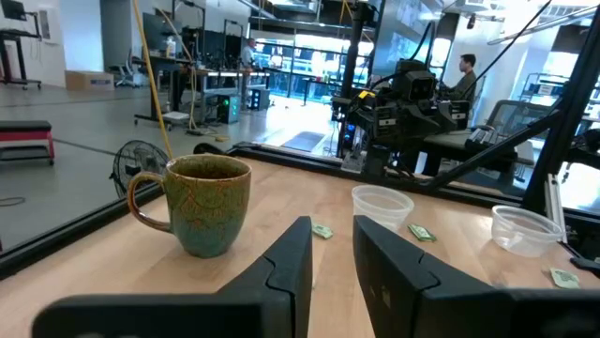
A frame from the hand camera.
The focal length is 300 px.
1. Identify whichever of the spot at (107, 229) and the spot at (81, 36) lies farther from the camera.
the spot at (81, 36)
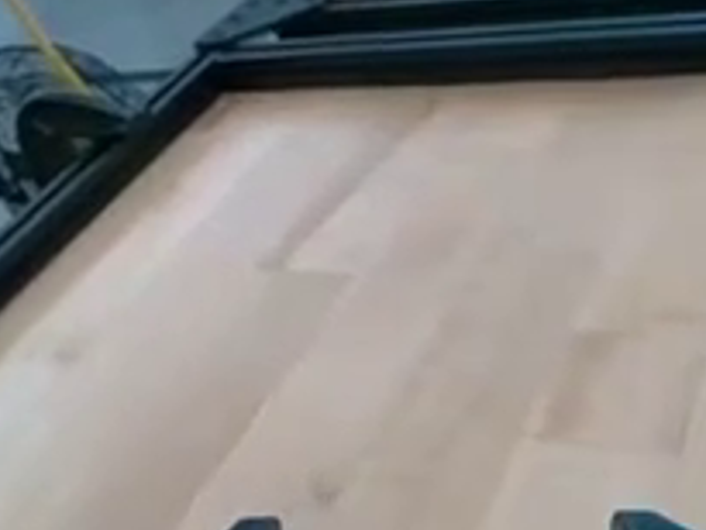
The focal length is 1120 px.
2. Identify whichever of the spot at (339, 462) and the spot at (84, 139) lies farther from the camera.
the spot at (84, 139)
